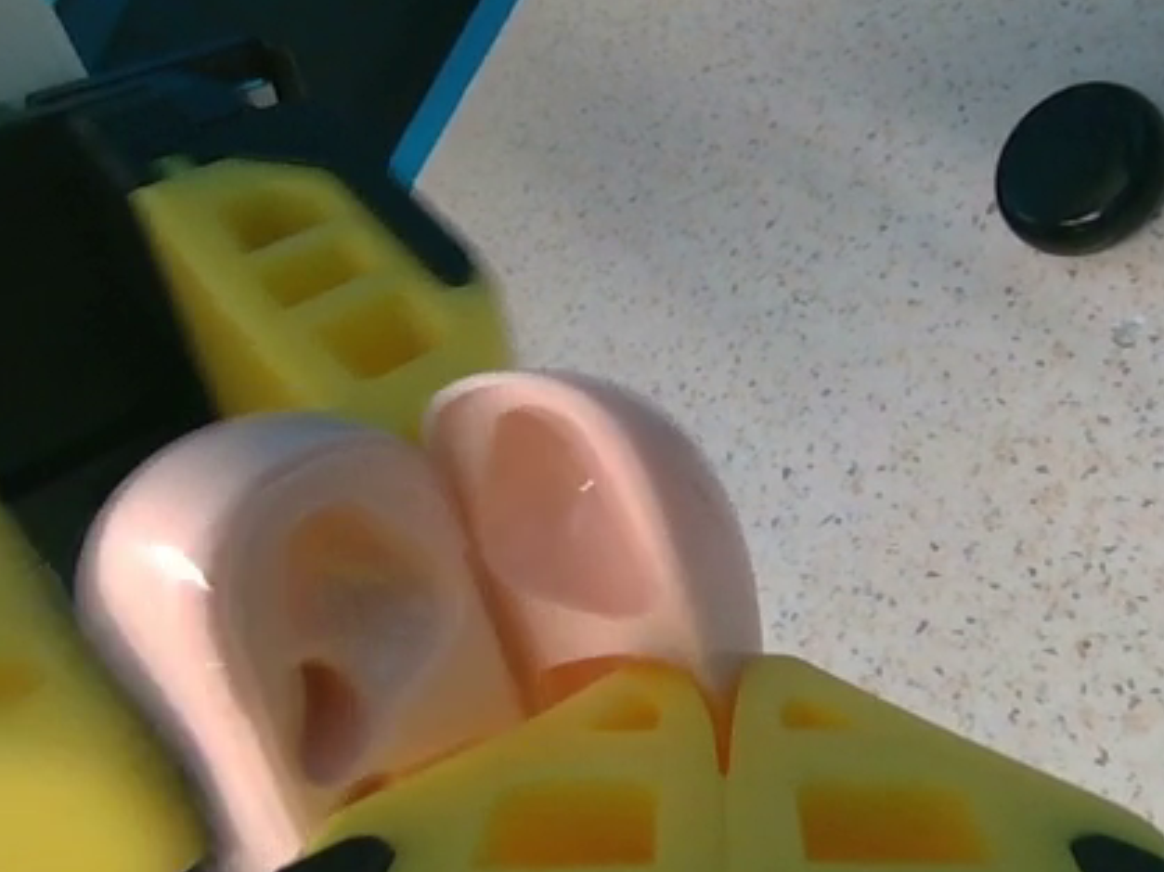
Would making a life-size cutout of the lid as large as the shut black case seen at x=1090, y=165 really is require scaling it up?
yes
Is it a mistake to try to cover the lid with a cloth cut exactly to the outline of the shut black case seen at x=1090, y=165?
no
